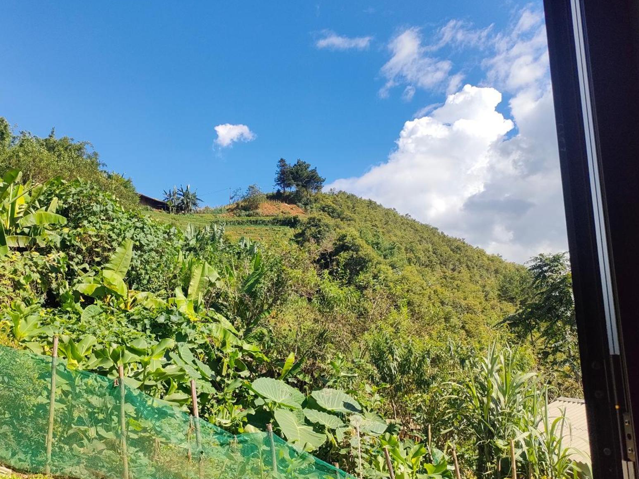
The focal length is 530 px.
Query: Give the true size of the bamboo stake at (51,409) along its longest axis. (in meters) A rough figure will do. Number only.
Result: 1.2
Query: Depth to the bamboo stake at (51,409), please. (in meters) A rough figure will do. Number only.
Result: 4.7
